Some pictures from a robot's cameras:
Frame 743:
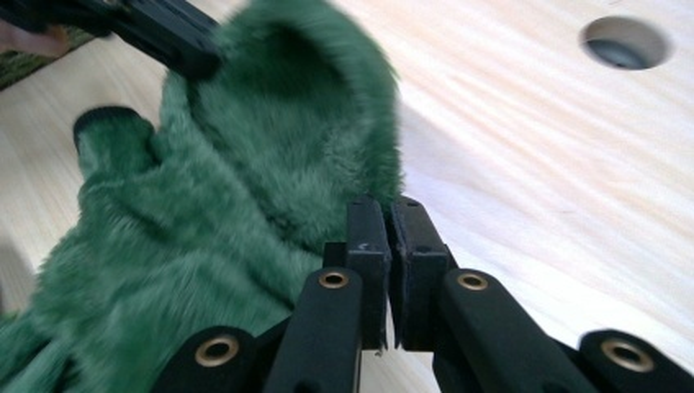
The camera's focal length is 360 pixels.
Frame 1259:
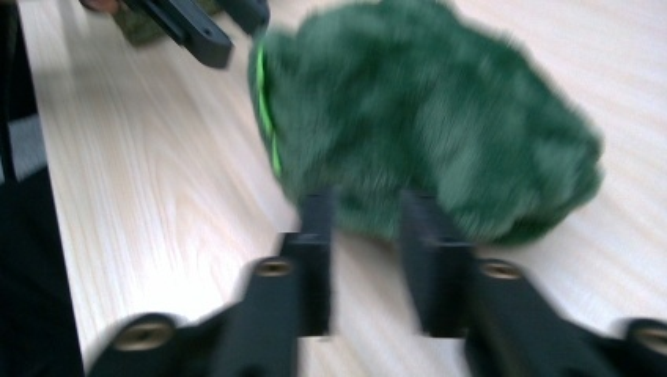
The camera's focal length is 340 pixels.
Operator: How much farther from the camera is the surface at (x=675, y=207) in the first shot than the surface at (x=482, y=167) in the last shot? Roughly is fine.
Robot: 5 cm
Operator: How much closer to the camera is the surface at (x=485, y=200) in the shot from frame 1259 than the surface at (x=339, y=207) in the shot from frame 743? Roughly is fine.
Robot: 3 cm
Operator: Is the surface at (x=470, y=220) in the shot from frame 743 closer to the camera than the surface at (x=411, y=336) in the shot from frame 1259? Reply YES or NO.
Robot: NO
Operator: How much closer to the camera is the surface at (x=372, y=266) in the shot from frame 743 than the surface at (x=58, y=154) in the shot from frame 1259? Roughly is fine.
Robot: 17 cm
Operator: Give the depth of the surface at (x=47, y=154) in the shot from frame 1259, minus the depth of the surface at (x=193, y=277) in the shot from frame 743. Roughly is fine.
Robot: 10 cm
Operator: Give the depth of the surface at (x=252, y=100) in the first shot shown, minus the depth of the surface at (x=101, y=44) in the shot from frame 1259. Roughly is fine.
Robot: -16 cm
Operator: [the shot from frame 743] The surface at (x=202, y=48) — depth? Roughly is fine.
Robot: Roughly 15 cm
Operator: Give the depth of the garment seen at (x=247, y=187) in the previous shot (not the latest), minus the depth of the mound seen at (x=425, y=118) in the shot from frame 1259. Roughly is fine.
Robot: 3 cm
